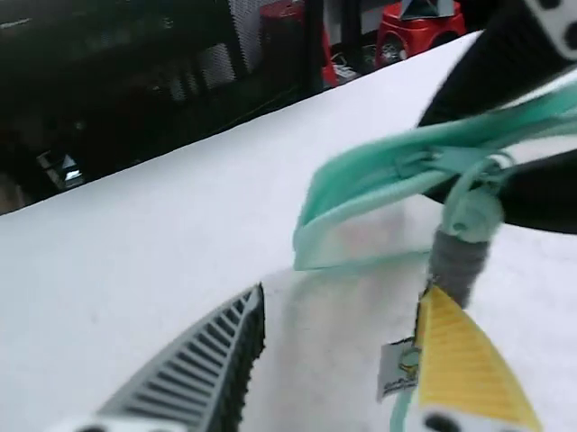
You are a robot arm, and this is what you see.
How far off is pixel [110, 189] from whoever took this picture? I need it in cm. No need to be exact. 45cm.
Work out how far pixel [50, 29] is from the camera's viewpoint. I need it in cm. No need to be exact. 45cm.
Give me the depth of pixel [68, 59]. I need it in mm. 482mm.
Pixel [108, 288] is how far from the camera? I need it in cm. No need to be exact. 34cm.
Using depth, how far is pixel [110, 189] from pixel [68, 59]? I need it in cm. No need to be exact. 17cm.
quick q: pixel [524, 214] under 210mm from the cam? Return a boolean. True
